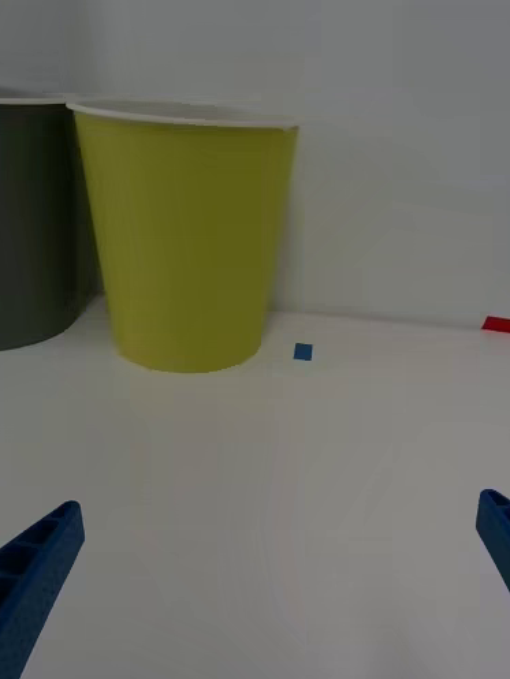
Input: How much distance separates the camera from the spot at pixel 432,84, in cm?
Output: The depth is 52.8 centimetres.
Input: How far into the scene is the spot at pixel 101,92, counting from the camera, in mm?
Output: Somewhere near 595 millimetres.
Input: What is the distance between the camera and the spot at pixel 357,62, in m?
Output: Close to 0.533 metres.
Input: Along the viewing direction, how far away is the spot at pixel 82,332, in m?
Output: Roughly 0.605 metres.
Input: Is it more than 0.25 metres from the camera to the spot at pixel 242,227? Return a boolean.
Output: True
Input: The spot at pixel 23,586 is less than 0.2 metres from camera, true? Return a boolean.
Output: True
